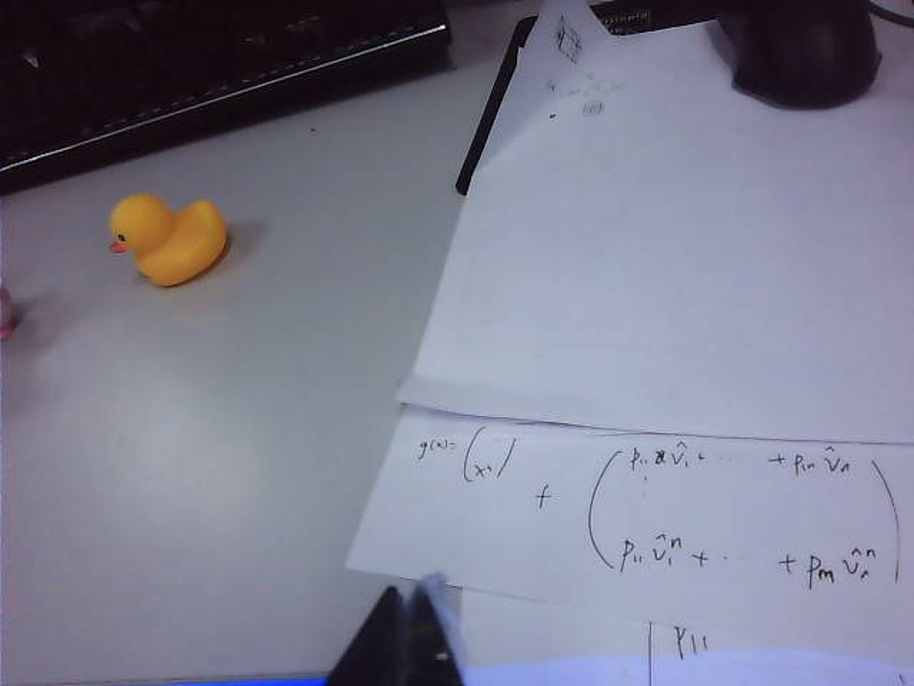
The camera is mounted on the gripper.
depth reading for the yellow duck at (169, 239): 32.1 cm
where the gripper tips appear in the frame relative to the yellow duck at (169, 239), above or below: below
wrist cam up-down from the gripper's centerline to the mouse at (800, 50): up by 3.7 cm
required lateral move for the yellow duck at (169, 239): left
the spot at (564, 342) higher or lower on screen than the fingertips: higher
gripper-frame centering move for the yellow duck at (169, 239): left by 14.2 cm, down by 4.4 cm
